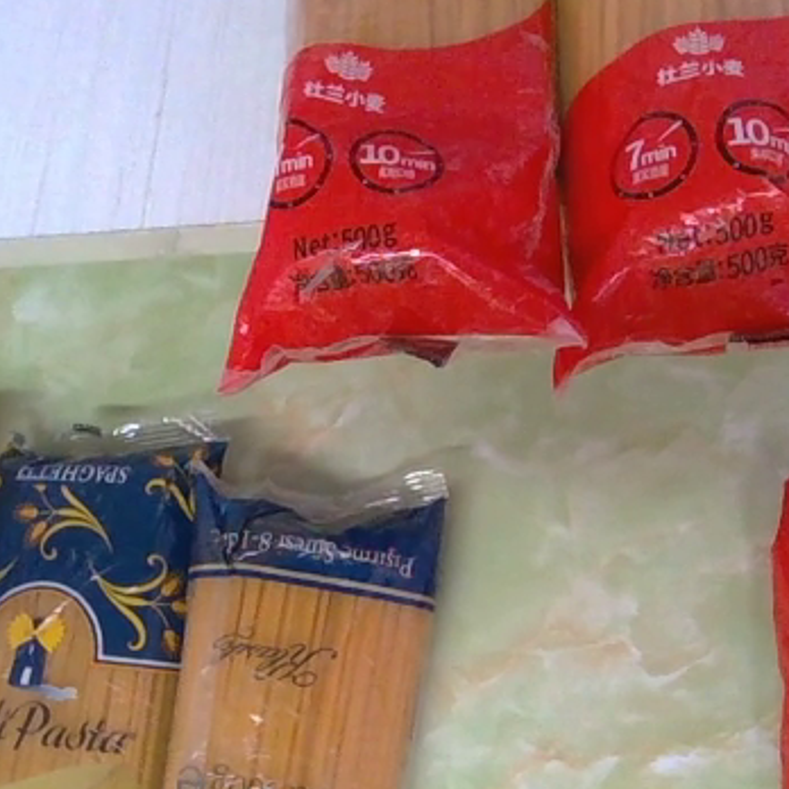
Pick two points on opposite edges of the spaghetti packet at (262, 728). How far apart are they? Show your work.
Actual size ~ 6.6 cm
Opposite edges: (176, 718), (408, 747)
Size in the image = sqrt((408 - 176)**2 + (747 - 718)**2) = 234 px
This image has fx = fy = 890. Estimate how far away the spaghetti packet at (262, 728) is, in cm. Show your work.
Depth = focal length * actual size / size in the image = 890 * 6.6 / 234 = 25.1 cm
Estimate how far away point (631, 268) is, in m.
0.190
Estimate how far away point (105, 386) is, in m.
0.318
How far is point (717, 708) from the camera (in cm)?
25.5
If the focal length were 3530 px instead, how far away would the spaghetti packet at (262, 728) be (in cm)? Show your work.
Depth = focal length * actual size / size in the image = 3530 * 6.6 / 234 = 99.6 cm
